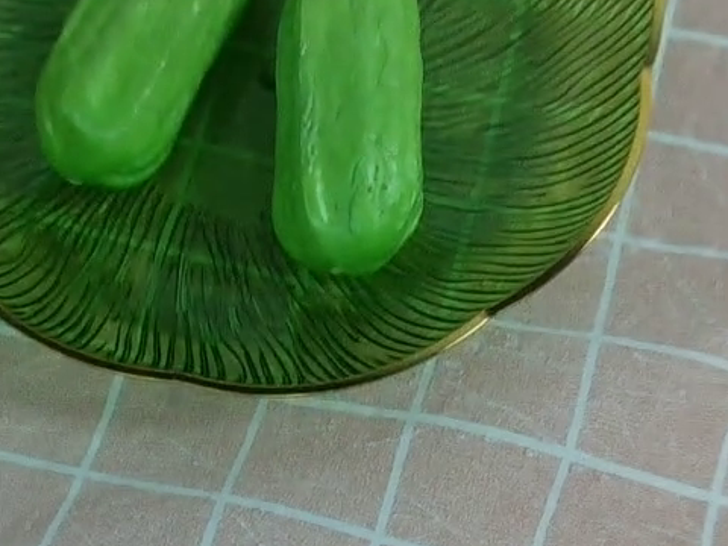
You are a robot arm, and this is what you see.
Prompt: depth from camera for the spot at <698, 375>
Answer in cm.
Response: Looks like 43 cm.

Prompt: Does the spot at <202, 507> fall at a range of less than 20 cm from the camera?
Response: no

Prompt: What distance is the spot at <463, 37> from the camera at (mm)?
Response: Its depth is about 464 mm.

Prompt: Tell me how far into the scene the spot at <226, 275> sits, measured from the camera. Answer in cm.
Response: Somewhere near 44 cm.

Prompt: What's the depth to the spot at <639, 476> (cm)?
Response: I'd estimate 42 cm.

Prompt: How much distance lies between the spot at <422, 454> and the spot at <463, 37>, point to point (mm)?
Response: ~142 mm

